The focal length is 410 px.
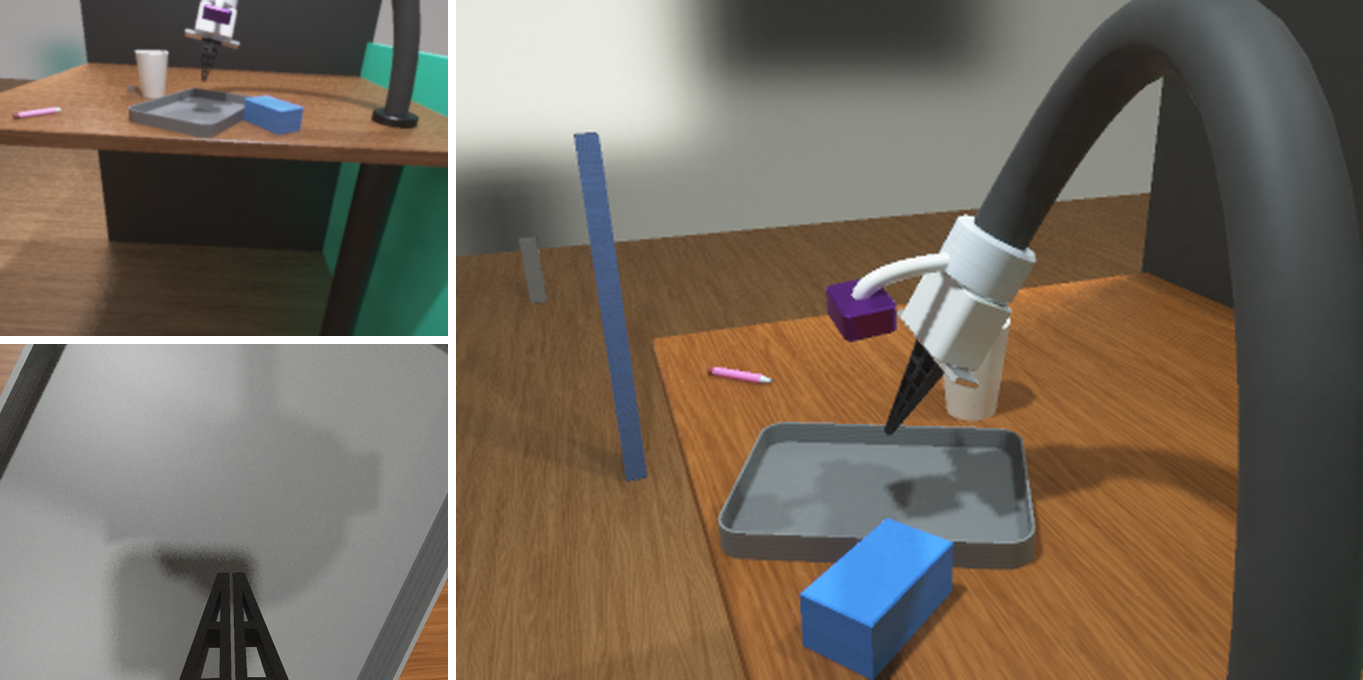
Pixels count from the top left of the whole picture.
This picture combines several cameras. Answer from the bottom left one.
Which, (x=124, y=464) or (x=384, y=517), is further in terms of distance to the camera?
(x=384, y=517)

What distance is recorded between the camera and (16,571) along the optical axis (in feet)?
0.540

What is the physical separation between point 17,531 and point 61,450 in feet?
0.119

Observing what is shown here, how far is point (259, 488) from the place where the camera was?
179 mm

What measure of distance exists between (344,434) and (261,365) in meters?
0.047

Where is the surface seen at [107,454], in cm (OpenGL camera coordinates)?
(-4.7, 2.3, -16.7)

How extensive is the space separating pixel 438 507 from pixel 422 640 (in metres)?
0.066

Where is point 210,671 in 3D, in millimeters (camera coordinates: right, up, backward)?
(-6, -71, -182)

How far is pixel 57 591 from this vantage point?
0.168m

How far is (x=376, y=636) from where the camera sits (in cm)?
19.4

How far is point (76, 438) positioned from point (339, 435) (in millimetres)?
111

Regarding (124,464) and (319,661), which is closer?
(124,464)

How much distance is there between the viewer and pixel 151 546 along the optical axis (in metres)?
0.173

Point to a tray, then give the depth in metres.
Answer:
(220, 492), 0.176 metres

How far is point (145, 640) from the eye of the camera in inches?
6.92

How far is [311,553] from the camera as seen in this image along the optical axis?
18.5cm

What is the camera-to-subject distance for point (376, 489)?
7.41 inches
